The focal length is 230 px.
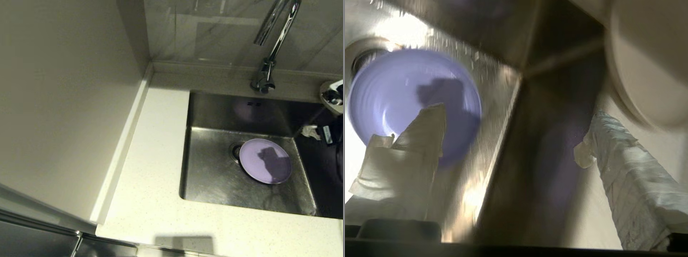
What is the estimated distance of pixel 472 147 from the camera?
16.65 inches

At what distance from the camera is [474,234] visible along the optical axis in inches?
16.12

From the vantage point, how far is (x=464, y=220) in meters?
0.403

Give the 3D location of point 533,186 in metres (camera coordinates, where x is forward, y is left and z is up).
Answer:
(0.342, -0.023, -0.085)

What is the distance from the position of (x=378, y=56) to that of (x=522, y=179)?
30.5cm

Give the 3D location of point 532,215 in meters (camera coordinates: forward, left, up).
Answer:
(0.321, -0.021, -0.121)

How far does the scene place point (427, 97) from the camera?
0.383 metres

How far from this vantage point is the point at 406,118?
0.366 m

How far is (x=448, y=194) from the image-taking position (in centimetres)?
39.5

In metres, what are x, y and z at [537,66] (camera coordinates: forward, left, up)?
(0.449, -0.039, 0.119)

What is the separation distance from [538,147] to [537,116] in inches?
2.37

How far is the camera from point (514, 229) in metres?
0.342

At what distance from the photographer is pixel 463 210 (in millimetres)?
404

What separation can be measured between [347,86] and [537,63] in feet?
1.075

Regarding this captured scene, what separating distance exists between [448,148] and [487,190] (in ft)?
0.353

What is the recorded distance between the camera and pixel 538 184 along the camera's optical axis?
1.101 feet
